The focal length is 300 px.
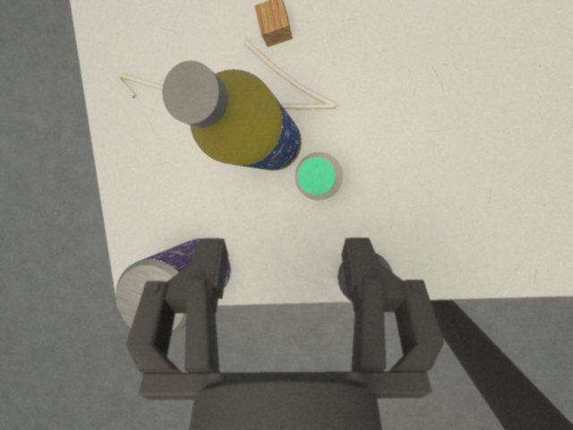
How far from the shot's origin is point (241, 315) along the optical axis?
121.0 centimetres

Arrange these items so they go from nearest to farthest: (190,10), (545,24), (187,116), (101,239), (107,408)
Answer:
(187,116) → (545,24) → (190,10) → (101,239) → (107,408)

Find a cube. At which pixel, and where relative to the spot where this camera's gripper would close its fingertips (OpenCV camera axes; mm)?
(273, 21), offset (-12, -206, 176)

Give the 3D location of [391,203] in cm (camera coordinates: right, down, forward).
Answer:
(11.5, -1.2, 33.0)

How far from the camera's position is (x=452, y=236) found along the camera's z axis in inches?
12.73

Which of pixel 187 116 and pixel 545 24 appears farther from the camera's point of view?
pixel 545 24

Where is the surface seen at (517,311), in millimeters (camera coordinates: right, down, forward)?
(790, 330, 1036)

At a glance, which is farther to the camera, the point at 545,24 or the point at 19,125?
the point at 19,125

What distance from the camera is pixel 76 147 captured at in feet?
4.108

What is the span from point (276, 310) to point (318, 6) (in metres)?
1.050

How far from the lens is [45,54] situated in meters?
1.229

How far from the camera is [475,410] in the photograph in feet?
3.595

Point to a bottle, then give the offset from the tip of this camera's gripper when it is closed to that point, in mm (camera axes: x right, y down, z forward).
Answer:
(237, 116), offset (-28, -70, 49)

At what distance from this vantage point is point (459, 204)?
1.045 feet

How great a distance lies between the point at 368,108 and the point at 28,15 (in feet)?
5.262

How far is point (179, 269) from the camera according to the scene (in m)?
0.270

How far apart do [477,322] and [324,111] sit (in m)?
1.081

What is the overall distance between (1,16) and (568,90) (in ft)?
6.122

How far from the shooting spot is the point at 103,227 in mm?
1272
